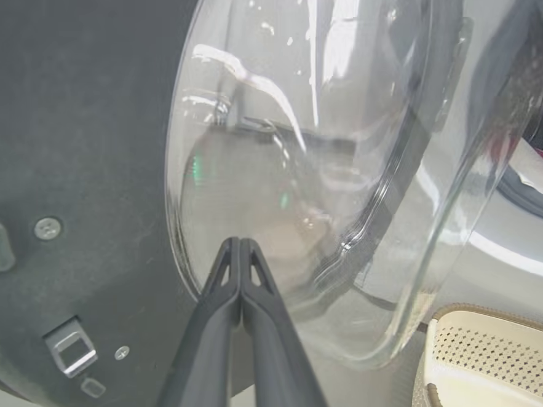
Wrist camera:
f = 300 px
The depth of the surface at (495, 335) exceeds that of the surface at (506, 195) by 6.0cm.
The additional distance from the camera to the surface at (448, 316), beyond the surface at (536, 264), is 8.0cm.
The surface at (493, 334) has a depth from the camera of 41.5cm.
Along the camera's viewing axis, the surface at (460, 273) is 41.8cm out.
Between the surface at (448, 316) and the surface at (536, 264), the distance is 13.0cm.
